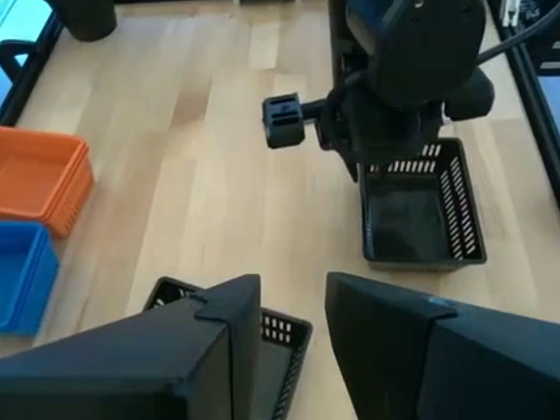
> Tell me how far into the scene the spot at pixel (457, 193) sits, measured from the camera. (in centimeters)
48.0
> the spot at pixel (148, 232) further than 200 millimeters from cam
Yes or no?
Yes
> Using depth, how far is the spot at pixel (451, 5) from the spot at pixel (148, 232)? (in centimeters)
38.2
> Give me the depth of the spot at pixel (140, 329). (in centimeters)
6.3
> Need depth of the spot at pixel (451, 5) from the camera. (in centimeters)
23.5
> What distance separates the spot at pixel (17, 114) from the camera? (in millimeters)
611
